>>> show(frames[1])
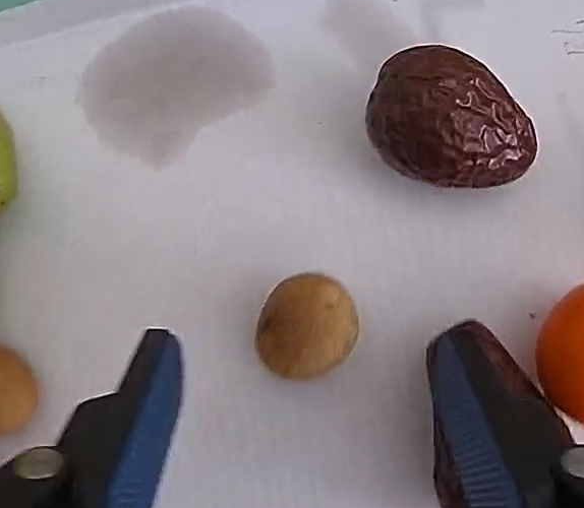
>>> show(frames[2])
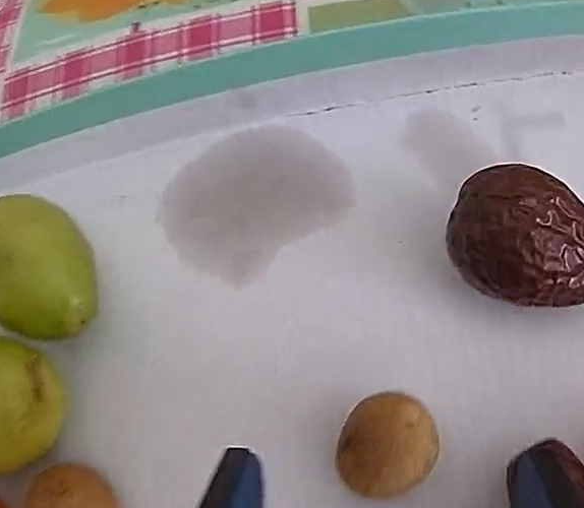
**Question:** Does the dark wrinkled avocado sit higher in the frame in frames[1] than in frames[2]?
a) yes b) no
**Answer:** a) yes

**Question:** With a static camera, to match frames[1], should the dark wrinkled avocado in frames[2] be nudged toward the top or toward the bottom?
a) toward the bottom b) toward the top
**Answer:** b) toward the top

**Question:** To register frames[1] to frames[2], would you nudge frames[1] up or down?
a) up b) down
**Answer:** b) down

